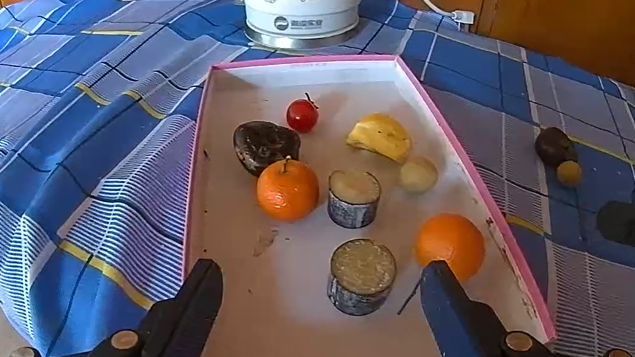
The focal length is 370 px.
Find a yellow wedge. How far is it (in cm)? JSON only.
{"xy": [379, 138], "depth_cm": 26.8}
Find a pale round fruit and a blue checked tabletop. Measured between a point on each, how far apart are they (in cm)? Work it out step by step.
Pale round fruit: at (419, 174), depth ≈ 24.8 cm
Blue checked tabletop: at (49, 107), depth ≈ 31.4 cm
Gap across the image ≈ 35.8 cm
Depth gap = 31.4 − 24.8 = 6.6 cm
Distance = √(gap across the image² + depth gap²) = √(35.8² + 6.6²) = 36.4 cm
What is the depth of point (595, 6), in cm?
41.8
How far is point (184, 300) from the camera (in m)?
0.09
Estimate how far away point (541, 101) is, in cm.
37.9
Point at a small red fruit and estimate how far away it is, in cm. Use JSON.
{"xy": [302, 115], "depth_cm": 29.5}
